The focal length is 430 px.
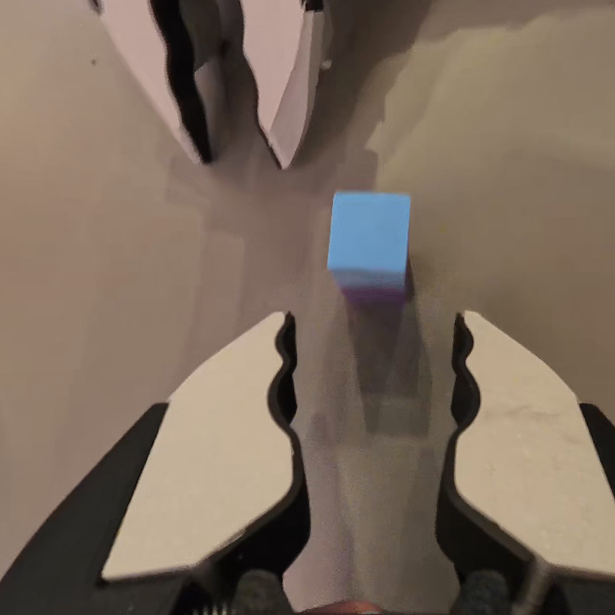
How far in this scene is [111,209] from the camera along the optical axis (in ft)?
0.712

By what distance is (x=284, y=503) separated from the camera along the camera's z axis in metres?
0.068

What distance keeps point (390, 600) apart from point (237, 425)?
123 millimetres

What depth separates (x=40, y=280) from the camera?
0.708 ft

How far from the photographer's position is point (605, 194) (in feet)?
0.565

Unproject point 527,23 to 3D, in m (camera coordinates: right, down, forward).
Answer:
(0.103, -0.129, 0.198)

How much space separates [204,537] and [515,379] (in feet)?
0.228

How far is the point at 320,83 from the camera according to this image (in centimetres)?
21.1

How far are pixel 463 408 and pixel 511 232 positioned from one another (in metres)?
0.113

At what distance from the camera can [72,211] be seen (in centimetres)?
22.1

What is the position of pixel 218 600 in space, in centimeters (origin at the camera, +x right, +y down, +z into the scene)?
(-1.3, 4.5, 6.4)

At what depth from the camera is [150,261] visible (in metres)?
0.208

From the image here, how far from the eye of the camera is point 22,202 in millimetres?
227

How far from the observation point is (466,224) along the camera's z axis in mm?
182

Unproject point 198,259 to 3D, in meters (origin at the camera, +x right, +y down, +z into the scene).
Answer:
(-0.045, -0.019, 0.203)
